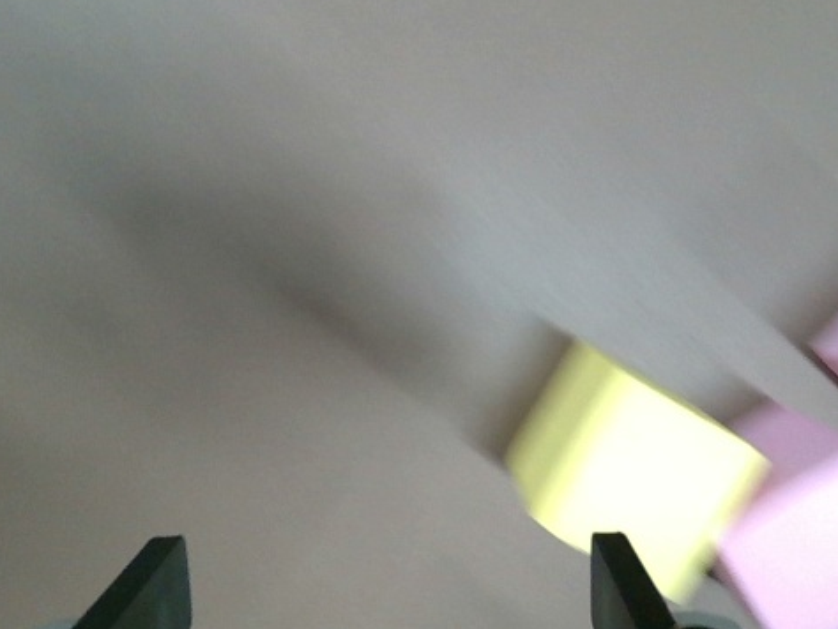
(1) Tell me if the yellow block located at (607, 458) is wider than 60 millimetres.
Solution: Yes.
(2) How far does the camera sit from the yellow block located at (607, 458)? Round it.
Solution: Maybe 0.24 metres.
